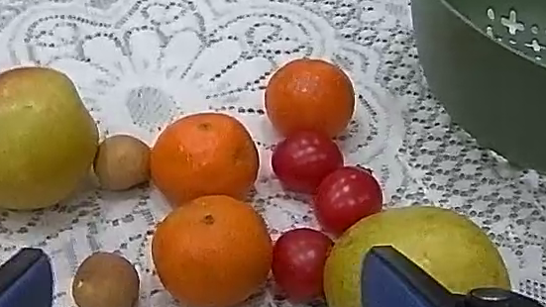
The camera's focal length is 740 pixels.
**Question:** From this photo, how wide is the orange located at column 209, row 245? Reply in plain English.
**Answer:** To fit around the orange located at column 209, row 245, the fingers should spread 1.8 inches.

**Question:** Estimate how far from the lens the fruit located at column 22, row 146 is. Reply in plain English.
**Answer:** Judging by eye, the fruit located at column 22, row 146 is 11.8 inches from the camera.

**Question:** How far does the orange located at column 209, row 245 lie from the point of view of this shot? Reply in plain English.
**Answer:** The depth of the orange located at column 209, row 245 is 10.8 inches.

